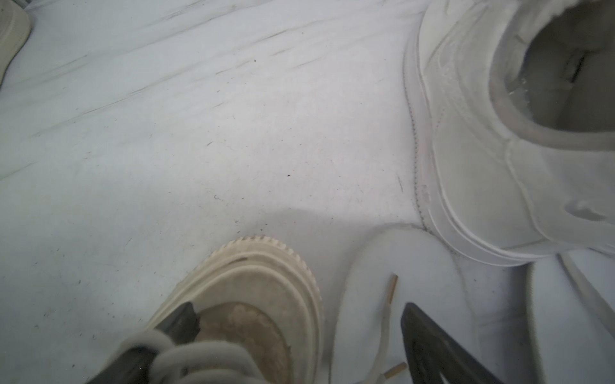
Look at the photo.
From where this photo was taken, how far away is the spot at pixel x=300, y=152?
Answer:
Somewhere near 21.3cm.
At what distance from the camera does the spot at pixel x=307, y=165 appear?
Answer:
About 20.6cm from the camera.
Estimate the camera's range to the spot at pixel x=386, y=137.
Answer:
Approximately 20.8cm.
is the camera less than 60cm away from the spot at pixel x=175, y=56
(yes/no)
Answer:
Yes
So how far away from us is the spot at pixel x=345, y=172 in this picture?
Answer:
19.8cm.
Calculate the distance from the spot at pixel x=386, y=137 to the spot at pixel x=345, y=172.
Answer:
Around 5.4cm.
